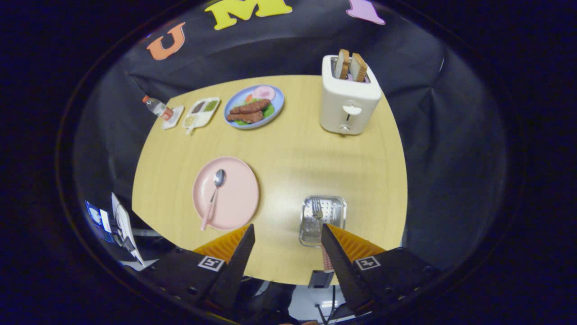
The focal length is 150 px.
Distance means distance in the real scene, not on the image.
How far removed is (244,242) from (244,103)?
461 millimetres

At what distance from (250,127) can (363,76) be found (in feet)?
1.09

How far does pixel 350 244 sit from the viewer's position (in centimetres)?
9.3

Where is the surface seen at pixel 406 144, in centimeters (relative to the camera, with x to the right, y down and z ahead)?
(66.3, -14.2, 64.3)

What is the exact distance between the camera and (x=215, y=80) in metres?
0.56

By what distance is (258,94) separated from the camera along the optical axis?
428 millimetres

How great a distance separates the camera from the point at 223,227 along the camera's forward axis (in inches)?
11.58

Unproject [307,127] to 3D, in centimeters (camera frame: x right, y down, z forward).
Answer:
(4.2, -11.9, 39.1)

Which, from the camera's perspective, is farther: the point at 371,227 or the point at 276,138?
the point at 276,138

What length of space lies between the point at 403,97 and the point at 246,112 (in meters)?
0.80

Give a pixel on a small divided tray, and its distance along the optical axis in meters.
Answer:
(201, 112), 0.437 meters

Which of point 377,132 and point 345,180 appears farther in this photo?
point 377,132

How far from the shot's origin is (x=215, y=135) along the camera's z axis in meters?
0.41

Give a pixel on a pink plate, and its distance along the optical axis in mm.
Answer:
(237, 199), 333 mm

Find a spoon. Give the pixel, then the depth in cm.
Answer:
(213, 195), 33.7 cm

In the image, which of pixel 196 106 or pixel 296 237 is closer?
pixel 296 237

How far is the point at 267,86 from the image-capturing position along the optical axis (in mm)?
427

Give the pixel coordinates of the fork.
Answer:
(317, 210)

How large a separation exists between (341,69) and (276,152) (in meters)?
0.29

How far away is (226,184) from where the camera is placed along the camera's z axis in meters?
0.35

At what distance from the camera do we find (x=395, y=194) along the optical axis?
0.985ft

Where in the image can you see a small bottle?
[157,108]

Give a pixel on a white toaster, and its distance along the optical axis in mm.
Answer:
(348, 101), 250 mm
